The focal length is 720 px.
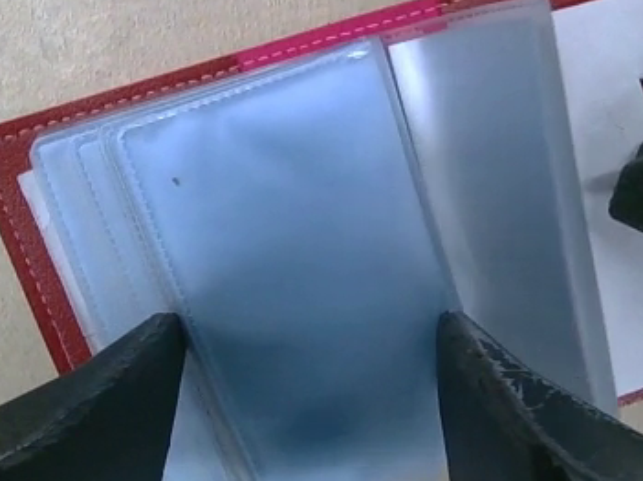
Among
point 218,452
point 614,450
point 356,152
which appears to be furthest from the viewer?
point 218,452

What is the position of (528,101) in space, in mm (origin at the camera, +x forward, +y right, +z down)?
(143, 42, -28)

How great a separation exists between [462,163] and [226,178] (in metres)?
0.048

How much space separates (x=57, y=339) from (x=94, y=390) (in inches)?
2.77

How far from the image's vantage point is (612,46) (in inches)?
5.81

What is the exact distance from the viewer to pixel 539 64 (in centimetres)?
14.2

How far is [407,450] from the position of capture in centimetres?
16.1

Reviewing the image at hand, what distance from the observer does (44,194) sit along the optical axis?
0.152 meters

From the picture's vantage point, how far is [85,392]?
0.100 meters

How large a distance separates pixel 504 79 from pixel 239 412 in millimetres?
91

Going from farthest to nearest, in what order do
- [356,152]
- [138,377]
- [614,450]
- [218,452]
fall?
1. [218,452]
2. [356,152]
3. [138,377]
4. [614,450]

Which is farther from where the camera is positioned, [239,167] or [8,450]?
[239,167]

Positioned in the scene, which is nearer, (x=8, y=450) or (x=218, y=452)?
(x=8, y=450)

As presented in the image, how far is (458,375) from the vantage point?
12.0 centimetres

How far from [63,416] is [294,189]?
67 mm

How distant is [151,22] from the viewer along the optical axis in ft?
0.481

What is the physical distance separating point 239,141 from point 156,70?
26mm

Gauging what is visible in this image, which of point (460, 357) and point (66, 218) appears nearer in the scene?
point (460, 357)

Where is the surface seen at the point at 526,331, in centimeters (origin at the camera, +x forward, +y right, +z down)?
(15.7, 4.5, 2.0)

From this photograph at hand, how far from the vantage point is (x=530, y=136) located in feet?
0.474

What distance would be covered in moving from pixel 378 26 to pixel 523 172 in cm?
4.3

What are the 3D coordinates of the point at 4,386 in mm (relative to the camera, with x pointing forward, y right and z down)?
(167, -73, 34)

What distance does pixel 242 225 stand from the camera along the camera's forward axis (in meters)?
0.145
